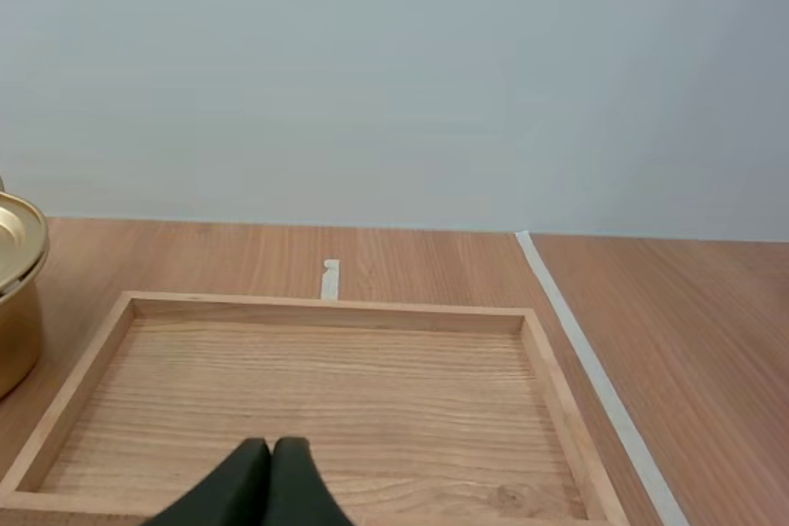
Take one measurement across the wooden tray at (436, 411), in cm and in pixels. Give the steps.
Real size ≈ 26.0 cm
Edge pixels: (43, 417), (592, 442)
Size in pixels = √((592 − 43)² + (442 − 417)²) = 550 px
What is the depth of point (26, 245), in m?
0.295
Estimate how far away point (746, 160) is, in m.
0.435
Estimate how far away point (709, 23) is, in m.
0.379
